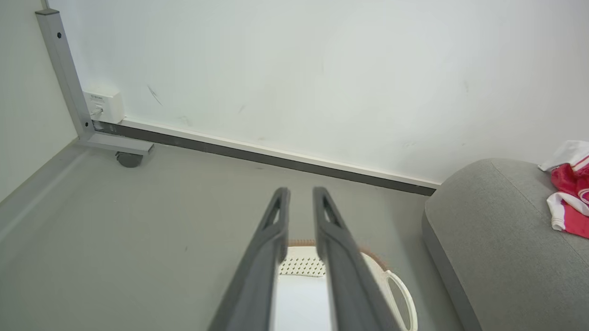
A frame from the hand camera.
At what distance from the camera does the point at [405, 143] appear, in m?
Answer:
0.79 metres.
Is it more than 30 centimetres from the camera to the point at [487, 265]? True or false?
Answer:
True.
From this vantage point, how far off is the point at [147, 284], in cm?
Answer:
45 centimetres.
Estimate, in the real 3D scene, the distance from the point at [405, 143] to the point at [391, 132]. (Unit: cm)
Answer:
8 centimetres.
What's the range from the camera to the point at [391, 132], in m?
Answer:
0.76 metres.
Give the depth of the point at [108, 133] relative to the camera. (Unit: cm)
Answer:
74 centimetres.
